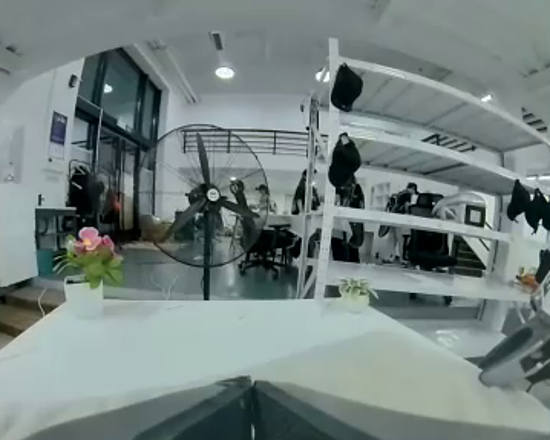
<question>Camera distance of the surface at <55, 167>?
[A] 2.44 m
[B] 10.32 m
[C] 5.02 m
[D] 21.23 m</question>
<answer>A</answer>
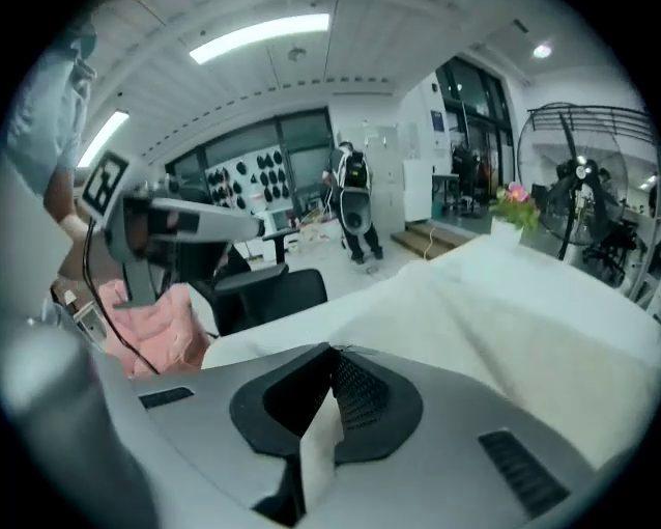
<question>Camera distance of the surface at <332, 148>?
[A] 2.53 m
[B] 5.25 m</question>
<answer>A</answer>
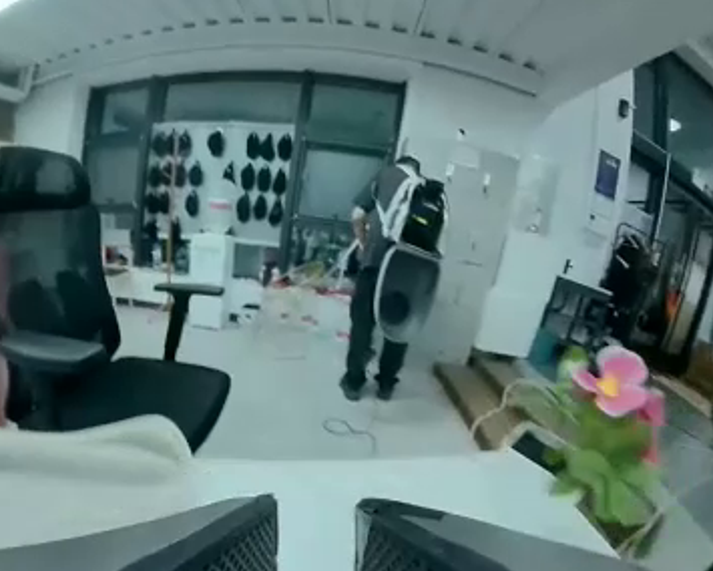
<question>Camera distance of the surface at <227, 320>?
[A] 2.66 m
[B] 1.30 m
[C] 0.63 m</question>
<answer>A</answer>
